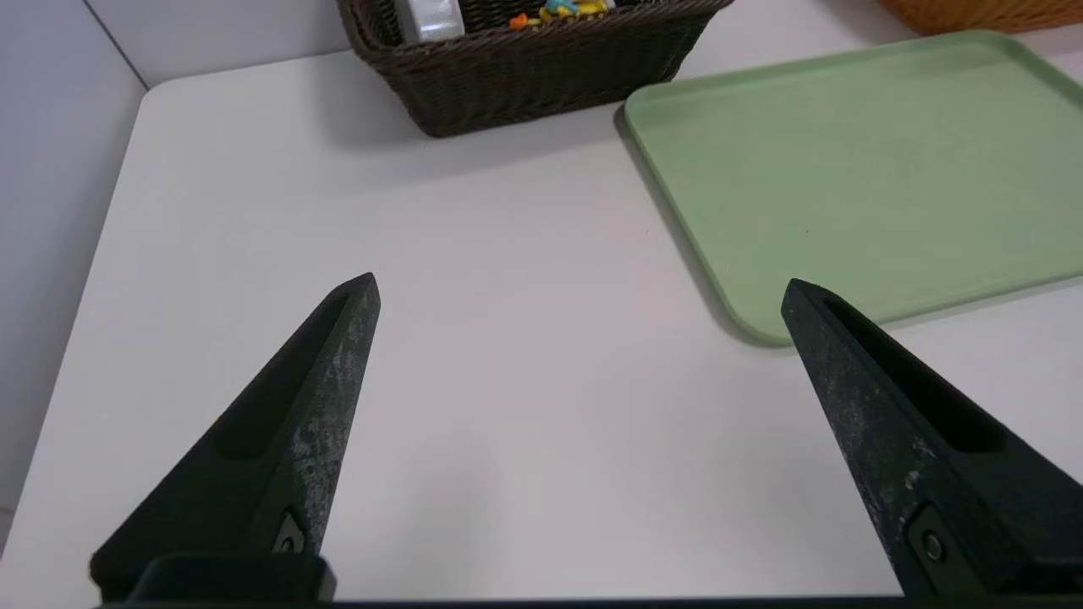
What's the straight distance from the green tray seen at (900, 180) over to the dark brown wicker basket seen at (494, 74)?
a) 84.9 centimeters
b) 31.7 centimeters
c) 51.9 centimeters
b)
